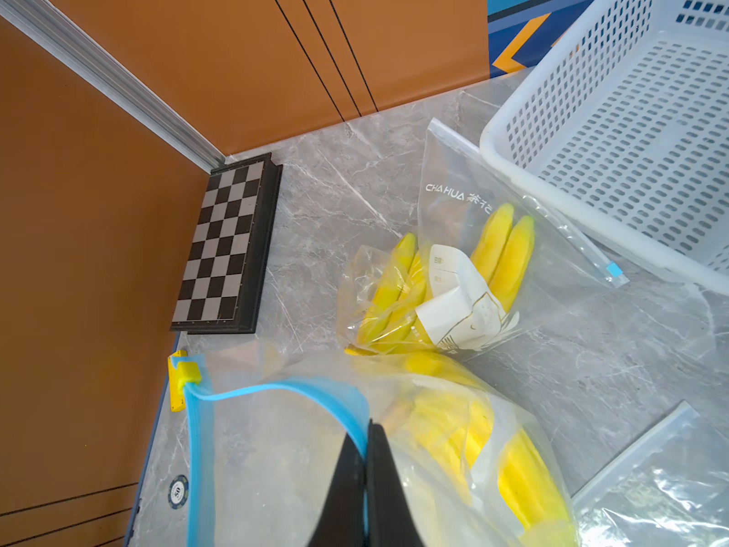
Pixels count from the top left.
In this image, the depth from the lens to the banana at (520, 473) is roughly 252 millimeters.
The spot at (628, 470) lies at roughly 287 millimeters from the camera.
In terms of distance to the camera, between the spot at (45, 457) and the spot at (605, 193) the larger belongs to the spot at (45, 457).
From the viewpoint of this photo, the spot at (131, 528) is 489 millimeters away.
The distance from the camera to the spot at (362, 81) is 534 millimeters.
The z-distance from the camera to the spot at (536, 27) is 438 millimeters.
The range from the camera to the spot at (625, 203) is 351 millimeters.
